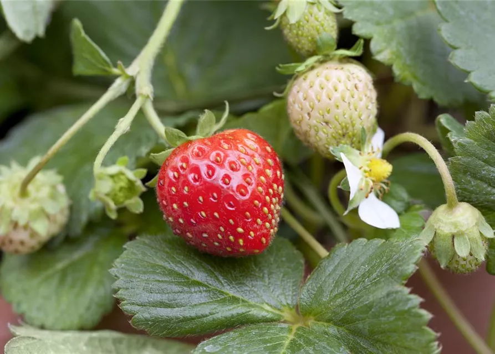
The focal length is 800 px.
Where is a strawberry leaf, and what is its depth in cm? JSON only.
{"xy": [203, 286], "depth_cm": 19.0}
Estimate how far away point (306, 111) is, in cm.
19.2
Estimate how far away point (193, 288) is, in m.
0.189
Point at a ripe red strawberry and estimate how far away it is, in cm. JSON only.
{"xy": [223, 193], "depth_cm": 18.1}
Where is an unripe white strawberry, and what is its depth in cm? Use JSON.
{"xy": [332, 106], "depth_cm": 18.9}
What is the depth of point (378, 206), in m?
0.197
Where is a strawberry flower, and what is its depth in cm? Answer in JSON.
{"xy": [368, 182], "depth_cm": 19.2}
